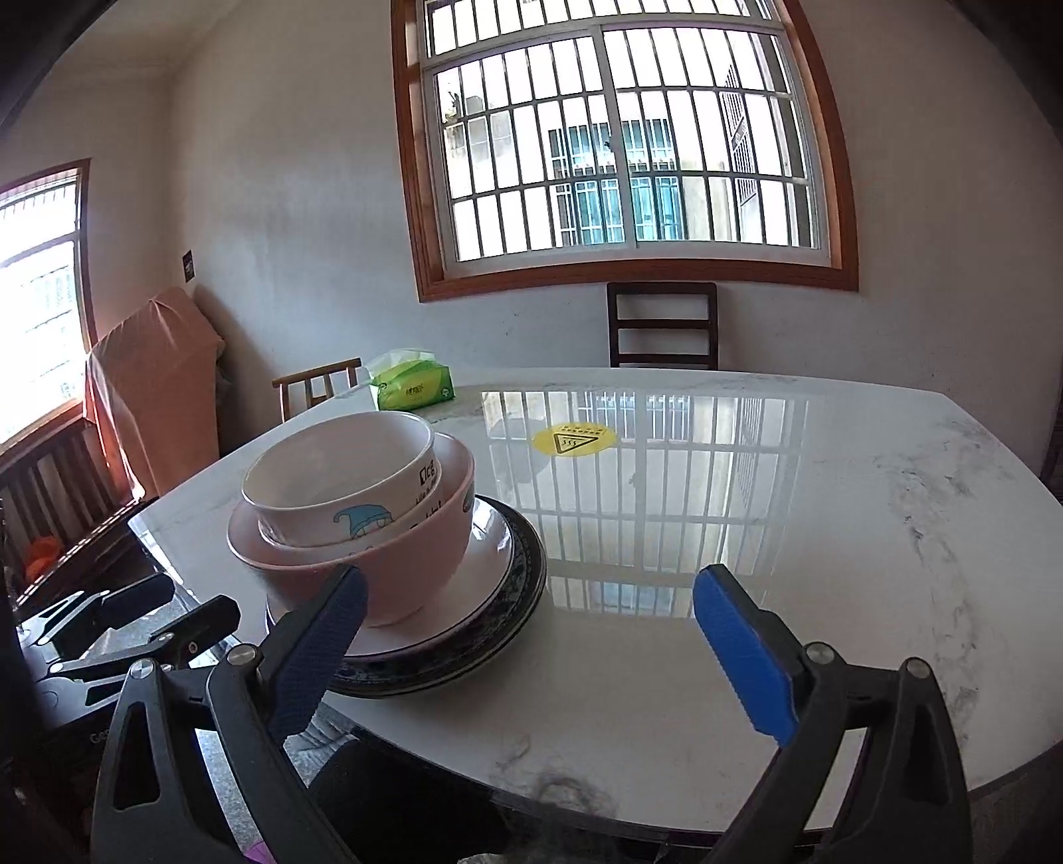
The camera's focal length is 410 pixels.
- Reading the scene left to right like a line of text, which comes first, the yellow warning sticker near (570, 439) or the green tissue pack near (407, 379)?
- The green tissue pack.
- Which arrow key, right or left, moves a cursor on this image from the green tissue pack near (407, 379) toward the yellow warning sticker near (570, 439)?
- Right.
